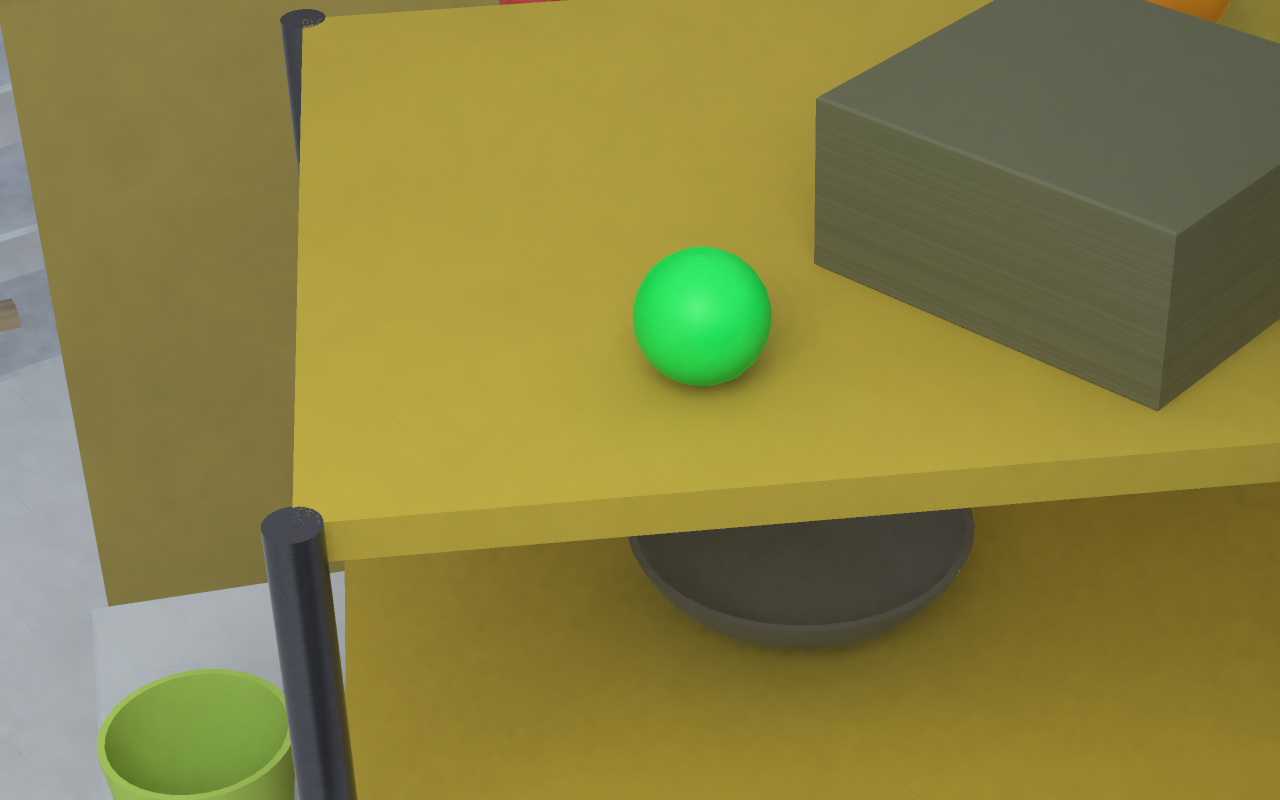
**Question:** I'd like to know the distance between the ball at (x=702, y=316) and point (x=768, y=239).
Options: 0.101 m | 0.160 m
**Answer:** 0.101 m

**Question:** Distance of the ball at (x=702, y=316) from the lens?
Options: 0.703 m | 1.360 m
**Answer:** 0.703 m

**Question:** Report the point-to-point distance between point (x=159, y=338) and point (x=530, y=332).
Options: 0.690 m | 0.343 m
**Answer:** 0.690 m

**Question:** Looking at this photo, what's the depth of point (x=530, y=332)?
Options: 1.274 m | 0.756 m | 2.147 m | 0.448 m
**Answer:** 0.756 m

